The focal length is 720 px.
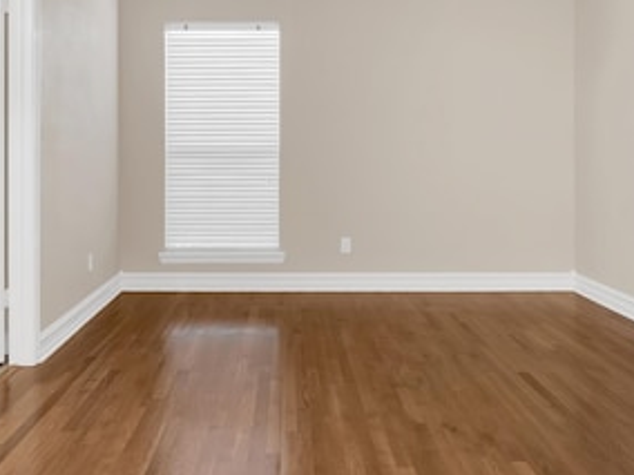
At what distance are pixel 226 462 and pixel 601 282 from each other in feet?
12.6

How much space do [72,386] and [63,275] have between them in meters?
1.12

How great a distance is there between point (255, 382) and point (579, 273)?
3447mm

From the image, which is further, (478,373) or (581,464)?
(478,373)

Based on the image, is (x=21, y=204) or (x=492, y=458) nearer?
(x=492, y=458)

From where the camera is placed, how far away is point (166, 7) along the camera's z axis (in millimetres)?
6088

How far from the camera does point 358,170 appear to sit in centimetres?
616

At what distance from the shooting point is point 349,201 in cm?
619

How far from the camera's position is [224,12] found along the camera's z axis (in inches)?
239

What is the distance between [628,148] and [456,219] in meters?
1.63

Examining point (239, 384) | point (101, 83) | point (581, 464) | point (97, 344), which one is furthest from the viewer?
point (101, 83)

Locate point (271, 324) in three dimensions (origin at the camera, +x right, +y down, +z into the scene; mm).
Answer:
(-299, 580, 5092)

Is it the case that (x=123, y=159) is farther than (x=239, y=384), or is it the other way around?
(x=123, y=159)

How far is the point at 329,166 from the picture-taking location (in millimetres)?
6171

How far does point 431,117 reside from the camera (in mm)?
6092

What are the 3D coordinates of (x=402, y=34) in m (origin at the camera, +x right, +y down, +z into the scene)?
(0.75, -1.76, 6.01)

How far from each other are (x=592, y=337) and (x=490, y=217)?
1777 millimetres

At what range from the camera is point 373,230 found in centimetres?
621

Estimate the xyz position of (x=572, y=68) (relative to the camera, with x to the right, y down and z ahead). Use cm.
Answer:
(223, -148, 597)

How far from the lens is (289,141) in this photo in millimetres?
6173

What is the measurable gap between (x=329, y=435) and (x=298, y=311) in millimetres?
2509

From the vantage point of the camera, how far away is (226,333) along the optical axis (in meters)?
4.85

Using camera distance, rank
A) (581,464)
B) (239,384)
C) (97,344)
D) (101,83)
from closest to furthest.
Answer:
(581,464) → (239,384) → (97,344) → (101,83)
